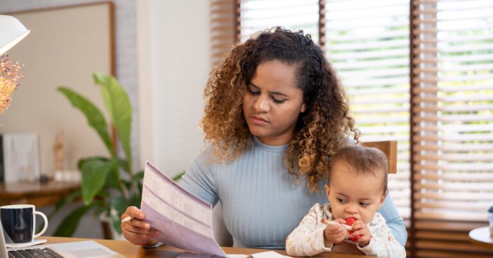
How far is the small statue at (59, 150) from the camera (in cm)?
382.4
